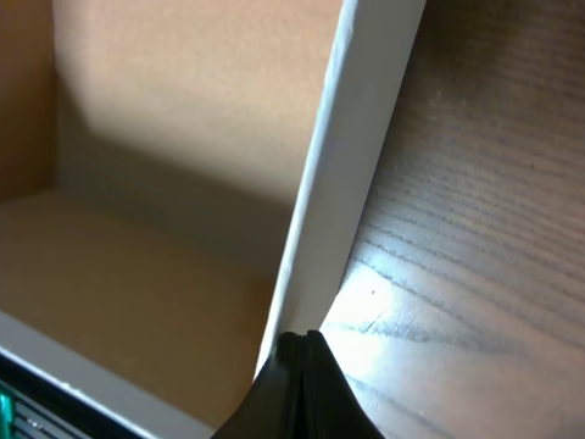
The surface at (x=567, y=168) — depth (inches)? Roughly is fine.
6 inches.
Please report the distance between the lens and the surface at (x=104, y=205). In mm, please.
230 millimeters.
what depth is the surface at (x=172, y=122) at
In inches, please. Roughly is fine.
8 inches.
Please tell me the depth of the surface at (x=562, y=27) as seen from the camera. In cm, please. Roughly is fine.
13 centimeters.
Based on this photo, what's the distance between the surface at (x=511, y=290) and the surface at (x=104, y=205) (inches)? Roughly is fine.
8 inches.
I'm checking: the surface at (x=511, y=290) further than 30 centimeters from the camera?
No.
